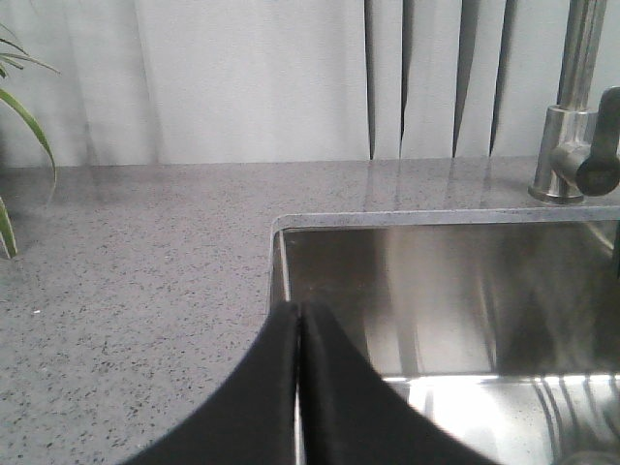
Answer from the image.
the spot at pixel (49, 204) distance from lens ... 51.5 cm.
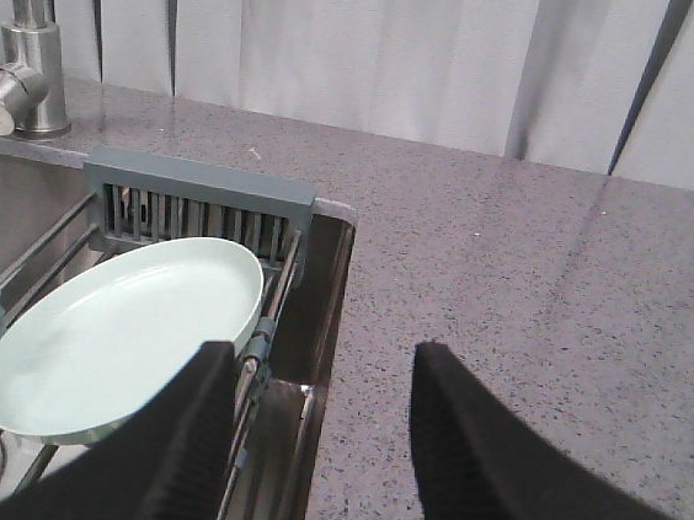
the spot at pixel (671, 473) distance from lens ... 31.8 cm.
